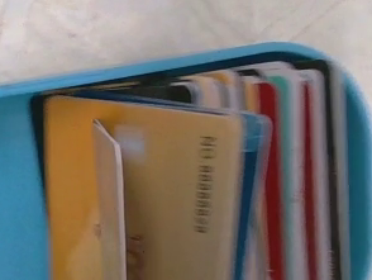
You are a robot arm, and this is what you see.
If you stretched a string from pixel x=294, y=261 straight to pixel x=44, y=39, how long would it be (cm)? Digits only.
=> 10
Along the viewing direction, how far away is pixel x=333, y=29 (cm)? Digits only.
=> 21
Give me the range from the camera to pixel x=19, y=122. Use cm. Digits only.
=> 15
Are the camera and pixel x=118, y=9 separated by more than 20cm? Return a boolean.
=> False
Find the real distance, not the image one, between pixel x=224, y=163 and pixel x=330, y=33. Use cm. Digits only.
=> 12
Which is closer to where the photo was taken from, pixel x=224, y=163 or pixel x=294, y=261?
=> pixel x=224, y=163
